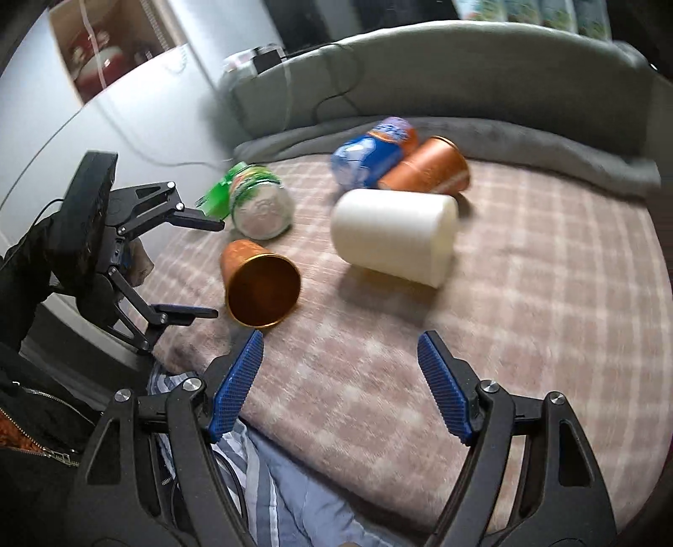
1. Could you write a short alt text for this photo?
Two black grippers reach over a checked padded surface scattered with cups, containers and a pale cylinder.
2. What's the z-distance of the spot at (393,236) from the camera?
I'd estimate 0.185 metres.
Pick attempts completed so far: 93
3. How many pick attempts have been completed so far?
93 pick attempts
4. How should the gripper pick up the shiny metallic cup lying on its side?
Grip gently around its sides.
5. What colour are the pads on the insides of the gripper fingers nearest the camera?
The pads are blue.
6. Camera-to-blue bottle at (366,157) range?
0.298 metres from the camera.
